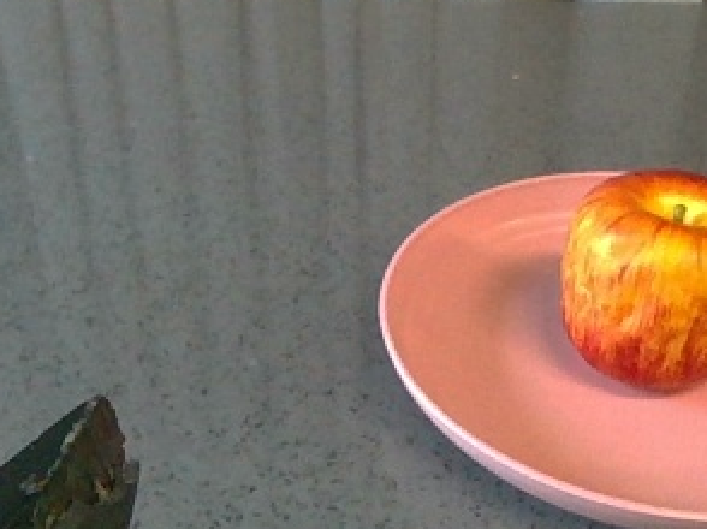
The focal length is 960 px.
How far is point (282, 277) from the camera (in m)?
0.39
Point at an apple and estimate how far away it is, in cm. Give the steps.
Location: (672, 248)
Opposite edges: (667, 171), (667, 390)
Size in the image = 390 − 171 = 219 px
Physical size ≈ 7.3 cm
Depth = focal length × physical size ÷ size in the image = 960 × 7.3 ÷ 219 = 32.0 cm
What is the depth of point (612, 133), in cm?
52.3
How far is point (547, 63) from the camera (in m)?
0.61
